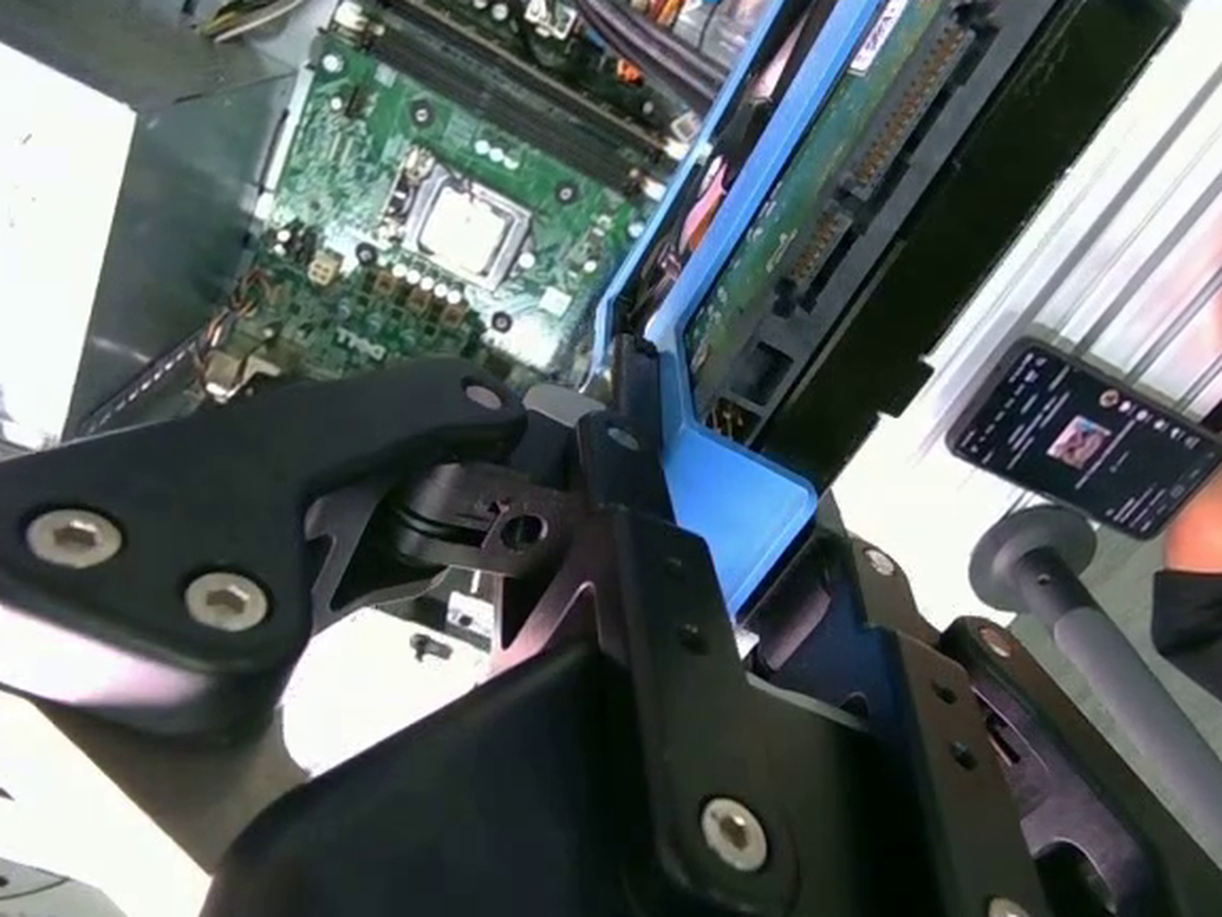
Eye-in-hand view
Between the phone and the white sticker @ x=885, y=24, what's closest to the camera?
white sticker
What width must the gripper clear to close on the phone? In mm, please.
79
